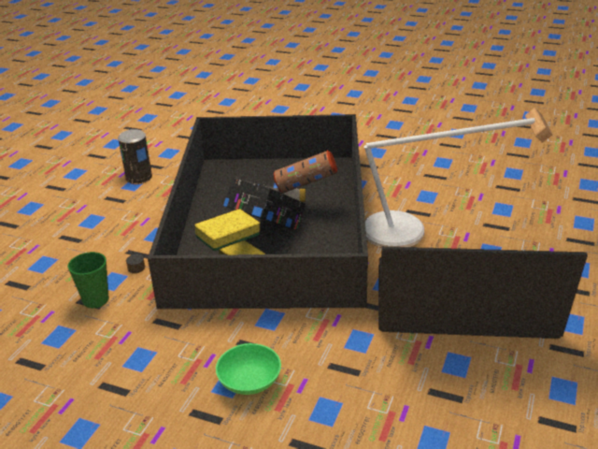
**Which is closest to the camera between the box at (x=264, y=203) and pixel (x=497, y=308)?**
Pixel (x=497, y=308)

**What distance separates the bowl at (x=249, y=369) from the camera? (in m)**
1.22m

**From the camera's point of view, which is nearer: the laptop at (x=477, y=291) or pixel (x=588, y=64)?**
The laptop at (x=477, y=291)

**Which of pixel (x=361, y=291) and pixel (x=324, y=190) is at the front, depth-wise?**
Pixel (x=361, y=291)

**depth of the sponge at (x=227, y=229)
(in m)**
1.38m

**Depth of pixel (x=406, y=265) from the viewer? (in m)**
1.18m

